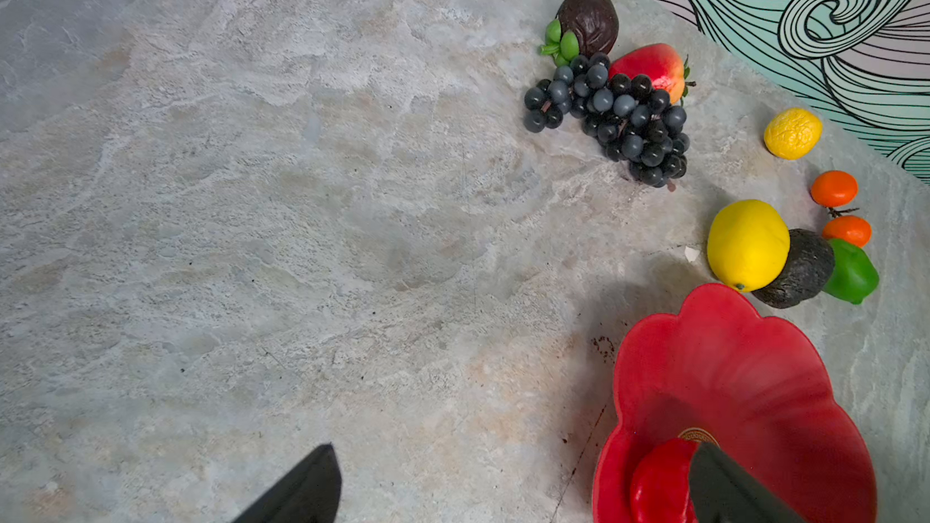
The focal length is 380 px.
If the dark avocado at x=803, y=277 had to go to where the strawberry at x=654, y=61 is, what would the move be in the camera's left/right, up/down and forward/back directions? Left by 0.133 meters; up by 0.194 meters; forward by 0.013 meters.
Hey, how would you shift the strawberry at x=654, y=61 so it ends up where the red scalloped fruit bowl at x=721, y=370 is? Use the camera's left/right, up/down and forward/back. Right by 0.042 meters; down by 0.265 meters; back by 0.041 meters.
